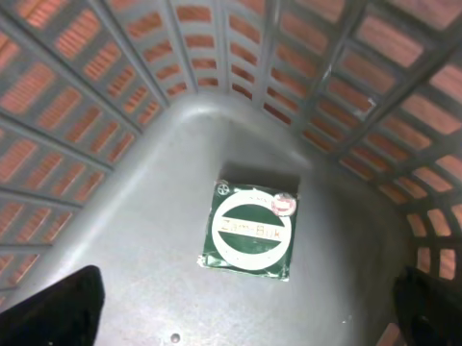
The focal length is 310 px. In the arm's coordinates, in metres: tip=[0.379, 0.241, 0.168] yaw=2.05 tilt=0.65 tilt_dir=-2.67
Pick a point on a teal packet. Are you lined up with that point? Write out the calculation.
Teal packet: pixel (254, 210)
Spot straight below the gripper: (243, 257)
Offset right in the picture ≈ 0.008 m
Offset up in the picture ≈ 0.032 m
Picture right, in the arm's axes = (cos(yaw), sin(yaw)) = (cos(2.05), sin(2.05)) = (-0.461, 0.887)
Picture up, in the arm's axes = (-sin(yaw), cos(yaw)) = (-0.887, -0.461)
Move = offset right × picture right + offset up × picture up = 0.008 × (-0.461, 0.887) + 0.032 × (-0.887, -0.461) = (-0.032, -0.008) m
Goal = tip + move = (0.379, 0.241) + (-0.032, -0.008) = (0.347, 0.233) m
Distance to move = √((-0.032)² + (-0.008)²) = 0.033 m
Lined up (within 0.02 m)? 0.033 ≥ 0.02, so no
